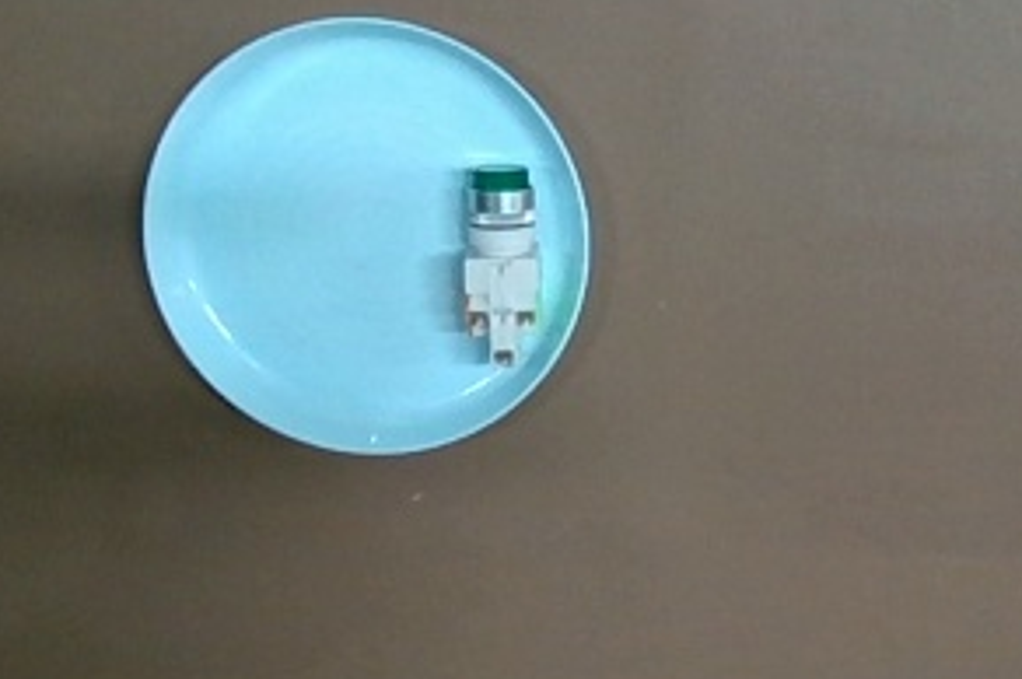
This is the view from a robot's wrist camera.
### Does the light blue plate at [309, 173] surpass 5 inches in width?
yes

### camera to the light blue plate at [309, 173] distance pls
around 22.5 inches

